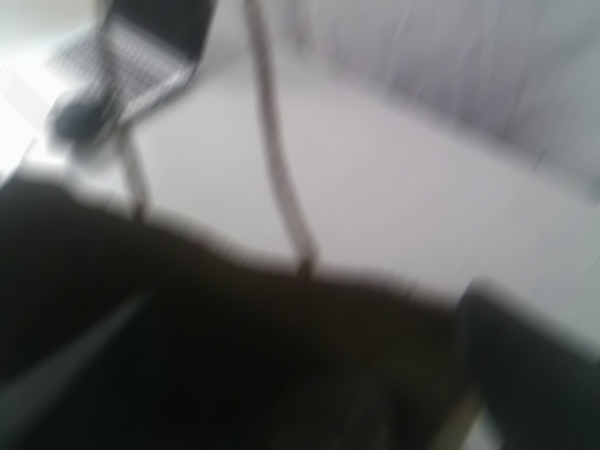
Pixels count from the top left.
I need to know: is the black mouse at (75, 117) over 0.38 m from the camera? Yes
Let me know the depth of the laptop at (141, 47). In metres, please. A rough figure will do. 0.80 m
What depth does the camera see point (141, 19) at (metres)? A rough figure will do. 0.81 m
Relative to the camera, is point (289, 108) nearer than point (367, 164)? No
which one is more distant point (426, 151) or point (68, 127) Point (68, 127)
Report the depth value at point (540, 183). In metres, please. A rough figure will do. 0.49 m
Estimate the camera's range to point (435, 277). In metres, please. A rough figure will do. 0.43 m
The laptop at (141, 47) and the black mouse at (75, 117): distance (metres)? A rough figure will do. 0.23 m
